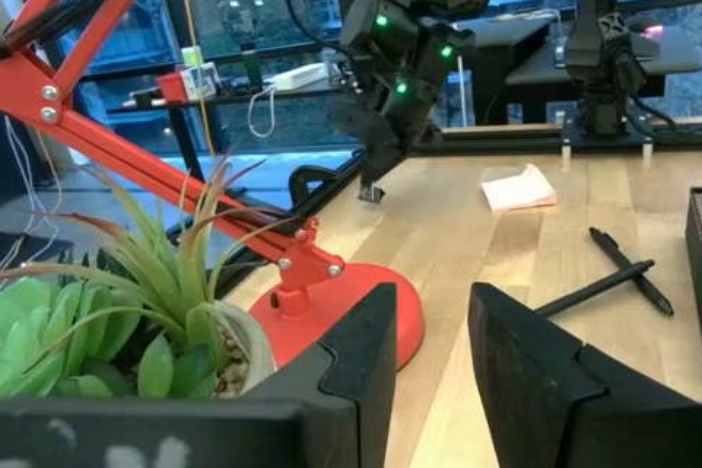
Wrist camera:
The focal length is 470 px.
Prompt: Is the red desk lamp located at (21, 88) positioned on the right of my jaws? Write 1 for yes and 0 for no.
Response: 0

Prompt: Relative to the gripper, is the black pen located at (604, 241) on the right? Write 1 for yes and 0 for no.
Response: 1

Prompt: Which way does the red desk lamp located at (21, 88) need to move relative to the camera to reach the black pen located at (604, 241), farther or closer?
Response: farther

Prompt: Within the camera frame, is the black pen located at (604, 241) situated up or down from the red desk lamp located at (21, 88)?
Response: down

